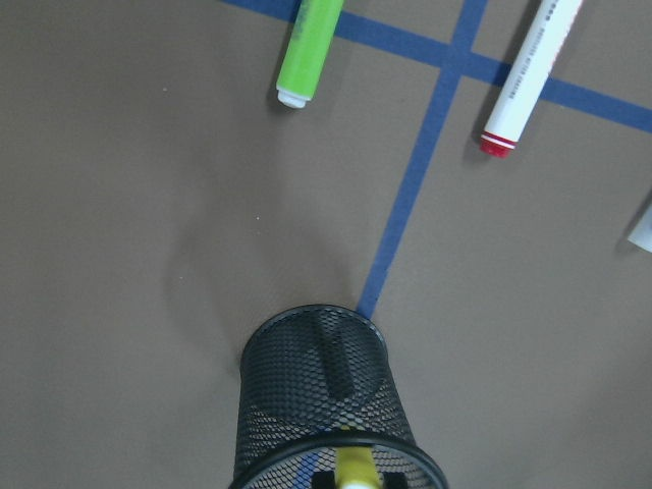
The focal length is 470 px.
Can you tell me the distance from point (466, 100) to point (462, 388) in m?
0.170

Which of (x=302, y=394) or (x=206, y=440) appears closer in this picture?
(x=302, y=394)

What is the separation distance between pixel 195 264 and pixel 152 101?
0.258 ft

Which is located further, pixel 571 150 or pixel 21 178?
pixel 571 150

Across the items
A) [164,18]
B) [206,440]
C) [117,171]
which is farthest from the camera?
[206,440]

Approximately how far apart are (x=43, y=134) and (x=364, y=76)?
0.461 feet

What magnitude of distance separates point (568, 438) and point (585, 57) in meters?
0.242

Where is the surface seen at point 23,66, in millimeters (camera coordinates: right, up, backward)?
(-122, 73, -191)

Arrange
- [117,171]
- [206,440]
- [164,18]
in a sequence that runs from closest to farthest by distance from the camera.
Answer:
[164,18] < [117,171] < [206,440]

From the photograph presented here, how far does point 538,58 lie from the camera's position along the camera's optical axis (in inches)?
7.84

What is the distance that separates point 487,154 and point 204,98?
13.4 centimetres

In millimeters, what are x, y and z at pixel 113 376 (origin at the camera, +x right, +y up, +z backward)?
(-115, -70, -256)

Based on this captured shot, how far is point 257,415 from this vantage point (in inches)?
7.79

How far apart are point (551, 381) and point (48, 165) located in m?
0.300

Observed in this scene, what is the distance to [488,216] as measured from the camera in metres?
0.242

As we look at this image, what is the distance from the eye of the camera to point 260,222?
229 millimetres

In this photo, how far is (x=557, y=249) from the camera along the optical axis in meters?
0.254

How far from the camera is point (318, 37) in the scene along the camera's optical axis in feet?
0.615

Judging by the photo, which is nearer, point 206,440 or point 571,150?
point 571,150

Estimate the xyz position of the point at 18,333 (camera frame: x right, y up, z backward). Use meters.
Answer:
(-0.156, -0.044, -0.239)

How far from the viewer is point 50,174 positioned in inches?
8.24

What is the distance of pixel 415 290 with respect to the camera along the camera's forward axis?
0.255 m

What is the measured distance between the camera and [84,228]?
22.1cm
